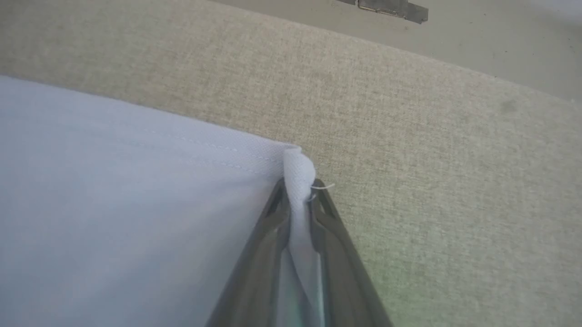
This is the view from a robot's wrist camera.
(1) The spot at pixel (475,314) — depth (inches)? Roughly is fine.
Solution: Roughly 3 inches from the viewpoint.
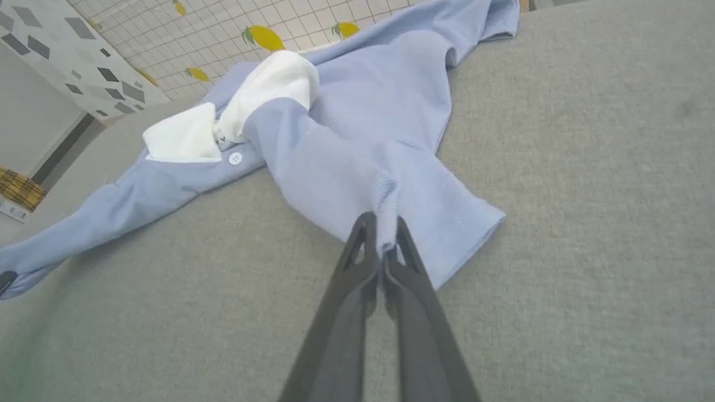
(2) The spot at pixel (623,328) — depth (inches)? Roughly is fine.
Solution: Roughly 5 inches from the viewpoint.
